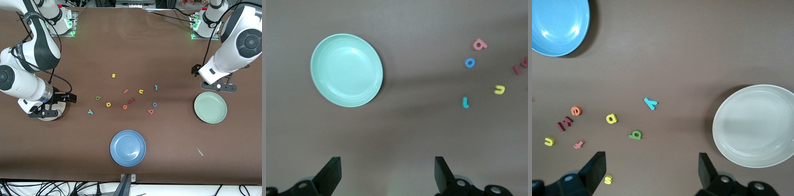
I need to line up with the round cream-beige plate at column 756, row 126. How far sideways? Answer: Right by 22.7cm.
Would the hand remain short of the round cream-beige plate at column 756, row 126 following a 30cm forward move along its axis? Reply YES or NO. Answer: NO.
